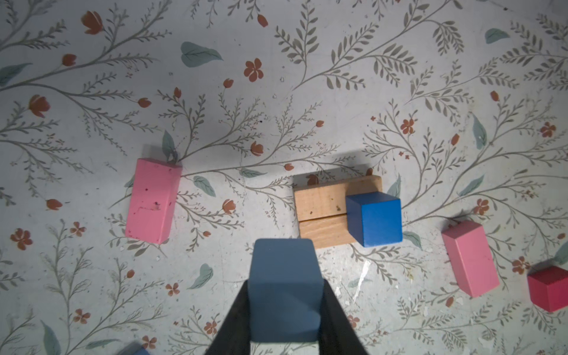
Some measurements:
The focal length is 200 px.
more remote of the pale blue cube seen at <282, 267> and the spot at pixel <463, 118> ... spot at pixel <463, 118>
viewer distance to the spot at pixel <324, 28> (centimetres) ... 16.6
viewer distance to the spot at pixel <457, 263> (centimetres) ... 18.8
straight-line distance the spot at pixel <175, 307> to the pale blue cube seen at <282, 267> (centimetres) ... 16.0
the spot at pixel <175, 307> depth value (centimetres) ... 18.4
